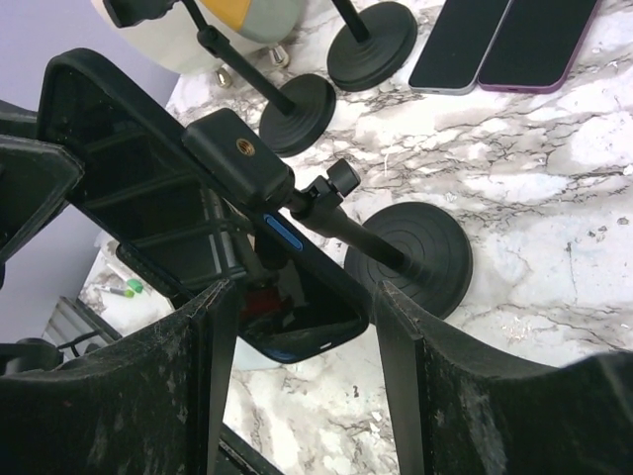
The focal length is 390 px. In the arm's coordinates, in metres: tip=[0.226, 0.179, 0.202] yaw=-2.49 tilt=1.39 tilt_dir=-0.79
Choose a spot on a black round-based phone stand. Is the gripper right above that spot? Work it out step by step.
Black round-based phone stand: at (422, 232)
Going straight down, the gripper lands at: (327, 301)
Error right in the image: about -0.005 m (measured parallel to the ground, though from here the point appears right of the landing spot)
Error up in the image: about 0.101 m
Image right, in the arm's axes = (cos(yaw), sin(yaw)) = (cos(-2.49), sin(-2.49)) = (-0.795, -0.606)
Image up, in the arm's axes = (-sin(yaw), cos(yaw)) = (0.606, -0.795)
Move = error right * image right + error up * image up = -0.005 * (-0.795, -0.606) + 0.101 * (0.606, -0.795) = (0.065, -0.077) m
Target = tip + move = (0.226, 0.179) + (0.065, -0.077) = (0.291, 0.102) m
Distance to move = sqrt(0.065^2 + (-0.077)^2) = 0.101 m
Lined up (within 0.02 m)? 0.101 >= 0.02, so no
